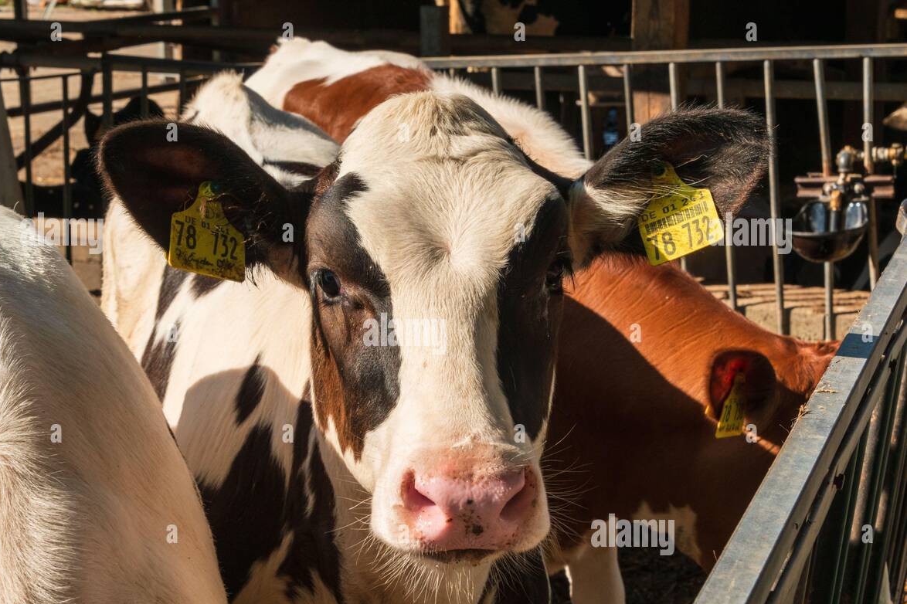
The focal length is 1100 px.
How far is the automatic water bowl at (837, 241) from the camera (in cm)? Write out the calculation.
Edge pixels: (791, 230), (867, 230)
True span ~ 30.9 cm
Apparent span = 867 - 791 = 76 px
Distance = focal length * true span / apparent span = 1100 * 30.9 / 76 = 447.2 cm
